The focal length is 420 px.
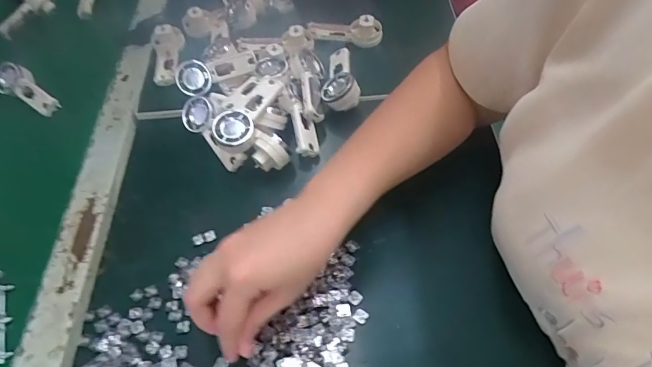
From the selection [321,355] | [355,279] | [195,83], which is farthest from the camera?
[195,83]

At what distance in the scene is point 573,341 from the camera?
24.3 centimetres

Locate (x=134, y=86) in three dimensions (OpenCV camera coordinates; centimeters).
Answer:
(-23.5, -11.8, 51.5)

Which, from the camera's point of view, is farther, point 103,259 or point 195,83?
point 195,83

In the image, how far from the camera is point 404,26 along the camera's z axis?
0.979 metres

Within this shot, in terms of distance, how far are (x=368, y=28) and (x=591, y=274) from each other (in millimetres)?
387

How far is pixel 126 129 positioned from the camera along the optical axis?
0.487 m

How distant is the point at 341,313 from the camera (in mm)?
351

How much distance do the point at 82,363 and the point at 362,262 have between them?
9.70 inches

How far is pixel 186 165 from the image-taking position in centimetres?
43.8

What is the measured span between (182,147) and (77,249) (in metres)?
0.139

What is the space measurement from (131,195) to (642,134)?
414 millimetres

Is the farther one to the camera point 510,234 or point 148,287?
point 148,287

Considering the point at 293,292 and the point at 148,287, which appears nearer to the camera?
the point at 293,292

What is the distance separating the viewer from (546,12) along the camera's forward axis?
0.838ft

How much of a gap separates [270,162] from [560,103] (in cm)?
25.7

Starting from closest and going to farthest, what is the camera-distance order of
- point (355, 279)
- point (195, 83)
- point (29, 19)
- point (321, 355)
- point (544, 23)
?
point (544, 23)
point (321, 355)
point (355, 279)
point (195, 83)
point (29, 19)

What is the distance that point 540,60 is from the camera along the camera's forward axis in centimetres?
28.1

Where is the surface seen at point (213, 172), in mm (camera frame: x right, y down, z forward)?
(-116, -11, 433)

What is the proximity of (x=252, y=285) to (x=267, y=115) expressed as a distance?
204 mm

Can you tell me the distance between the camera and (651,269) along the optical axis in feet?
0.642

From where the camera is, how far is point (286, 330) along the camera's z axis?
0.345 m

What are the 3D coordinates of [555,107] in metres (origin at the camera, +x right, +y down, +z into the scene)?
(0.137, -0.045, 0.250)
